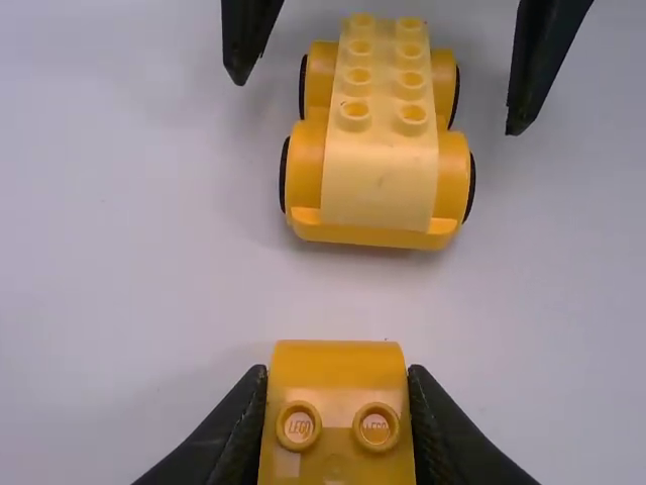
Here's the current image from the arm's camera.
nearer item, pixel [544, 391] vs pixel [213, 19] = pixel [544, 391]
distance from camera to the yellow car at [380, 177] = 110 mm
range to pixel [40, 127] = 168 mm
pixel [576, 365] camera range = 118 mm
